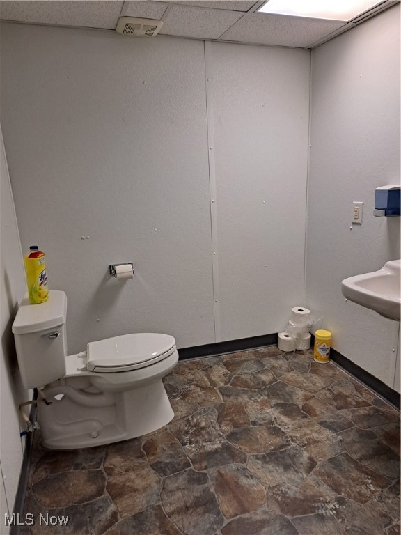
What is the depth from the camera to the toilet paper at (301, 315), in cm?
276.6
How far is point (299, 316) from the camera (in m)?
2.715
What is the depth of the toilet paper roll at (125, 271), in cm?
233.5
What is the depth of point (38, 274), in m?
1.843
